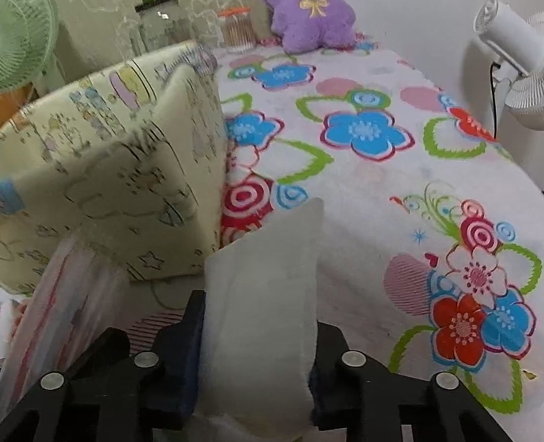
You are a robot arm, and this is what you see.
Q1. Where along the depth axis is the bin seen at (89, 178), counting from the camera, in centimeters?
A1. I'd estimate 11.6cm.

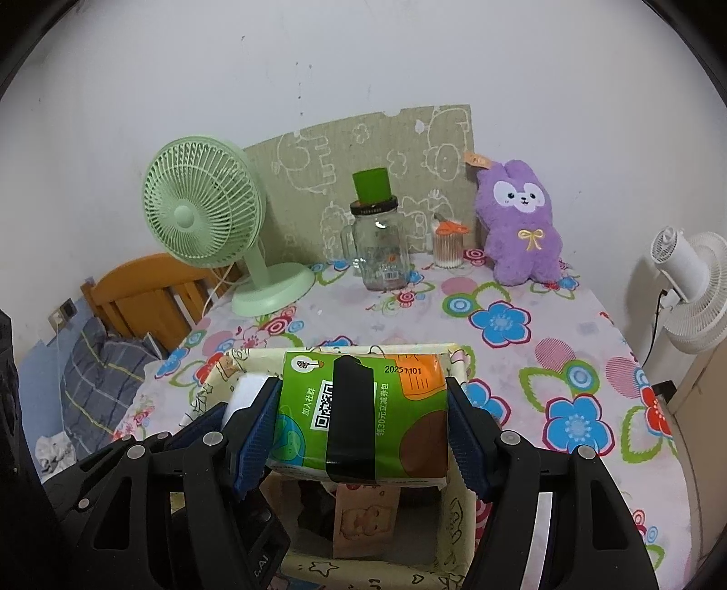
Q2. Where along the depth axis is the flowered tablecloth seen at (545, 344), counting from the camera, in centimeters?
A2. I'd estimate 27.7cm.

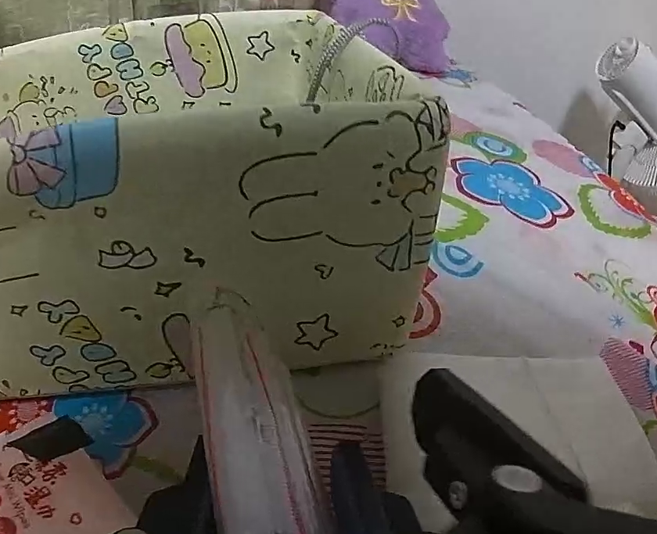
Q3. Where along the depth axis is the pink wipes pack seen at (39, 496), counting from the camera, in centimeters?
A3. I'd estimate 9.4cm.

